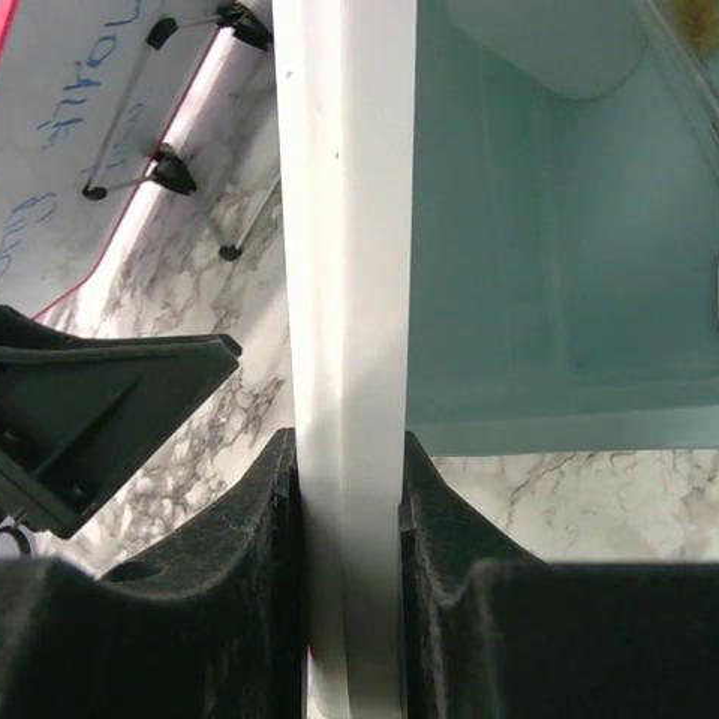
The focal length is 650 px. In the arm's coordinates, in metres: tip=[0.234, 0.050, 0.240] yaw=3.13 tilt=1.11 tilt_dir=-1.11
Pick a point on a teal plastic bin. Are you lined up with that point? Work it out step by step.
Teal plastic bin: at (571, 352)
Spot straight below the gripper: (686, 418)
Gap right in the image ~ -0.058 m
Gap up in the image ~ 0.035 m
Image right, in the arm's axes = (cos(yaw), sin(yaw)) = (cos(3.13), sin(3.13)) = (-1.000, 0.012)
Image up, in the arm's axes = (-sin(yaw), cos(yaw)) = (-0.012, -1.000)
Move = gap right * image right + gap up * image up = -0.058 * (-1.000, 0.012) + 0.035 * (-0.012, -1.000) = (0.058, -0.036) m
Goal = tip + move = (0.234, 0.050) + (0.058, -0.036) = (0.292, 0.014) m
Distance to move = sqrt(0.058**2 + (-0.036)**2) = 0.068 m
Lined up (within 0.02 m)? 0.068 >= 0.02, so no
